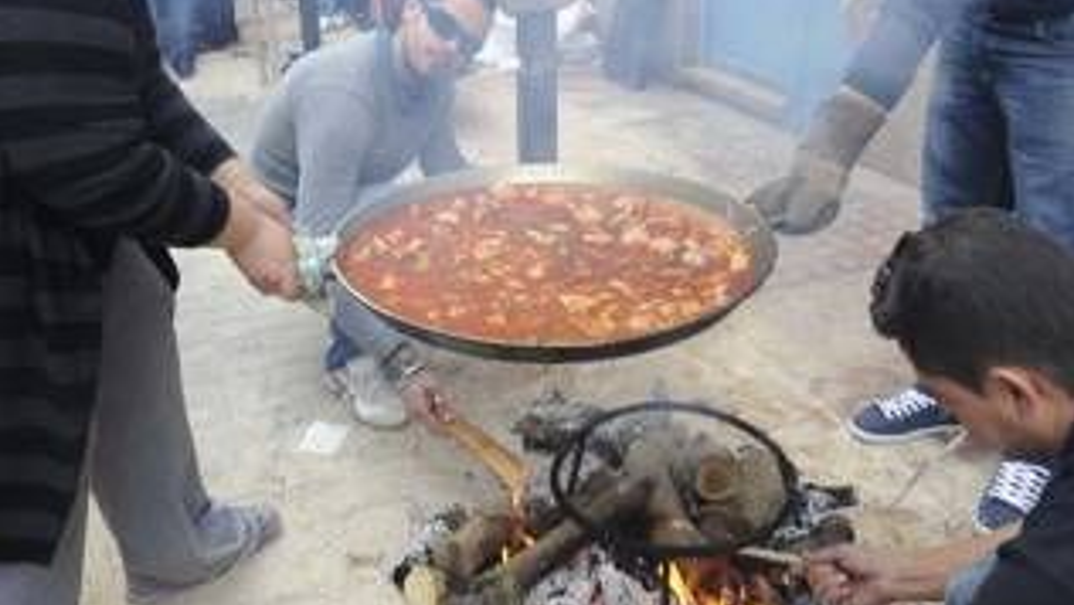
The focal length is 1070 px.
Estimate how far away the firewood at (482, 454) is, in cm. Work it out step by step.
Endpoints: (441, 414), (525, 494)
Physical size ≈ 35.9 cm
Size in pixels = √((525 - 441)² + (494 - 414)²) = 116 px
Depth = focal length × physical size / size in pixels = 1070 × 35.9 / 116 = 331.1 cm
